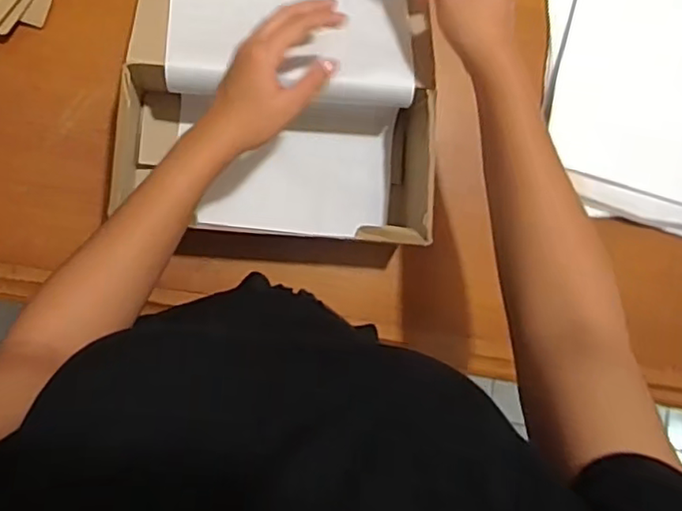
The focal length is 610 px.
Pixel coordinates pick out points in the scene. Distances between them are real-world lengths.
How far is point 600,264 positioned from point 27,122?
0.515 meters

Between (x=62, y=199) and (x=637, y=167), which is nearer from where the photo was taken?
(x=62, y=199)

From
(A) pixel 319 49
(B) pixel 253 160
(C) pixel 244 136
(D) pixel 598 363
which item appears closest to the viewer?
(D) pixel 598 363

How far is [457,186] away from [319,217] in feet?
0.470

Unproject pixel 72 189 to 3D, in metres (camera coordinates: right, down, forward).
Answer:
(-0.270, -0.066, 0.576)

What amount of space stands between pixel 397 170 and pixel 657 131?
0.871 feet

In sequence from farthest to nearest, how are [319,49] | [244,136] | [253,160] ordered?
1. [253,160]
2. [319,49]
3. [244,136]

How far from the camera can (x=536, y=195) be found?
17.51 inches

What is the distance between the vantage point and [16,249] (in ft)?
1.851

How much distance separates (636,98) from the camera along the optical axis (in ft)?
2.149

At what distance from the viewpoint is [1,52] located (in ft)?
1.819

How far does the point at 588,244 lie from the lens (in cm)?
43.5

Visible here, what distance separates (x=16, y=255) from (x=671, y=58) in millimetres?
691

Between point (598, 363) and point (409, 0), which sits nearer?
point (598, 363)

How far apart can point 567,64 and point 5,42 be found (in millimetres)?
570

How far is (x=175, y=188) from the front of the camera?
1.417 ft

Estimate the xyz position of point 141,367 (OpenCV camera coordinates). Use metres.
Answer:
(-0.169, 0.094, 0.506)

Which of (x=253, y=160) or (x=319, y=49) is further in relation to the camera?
(x=253, y=160)

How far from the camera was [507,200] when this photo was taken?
456 mm

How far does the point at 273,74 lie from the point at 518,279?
0.224 metres

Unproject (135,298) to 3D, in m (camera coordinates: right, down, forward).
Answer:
(-0.151, 0.032, 0.434)

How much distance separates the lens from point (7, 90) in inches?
21.87

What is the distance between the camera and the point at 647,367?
70.7 cm
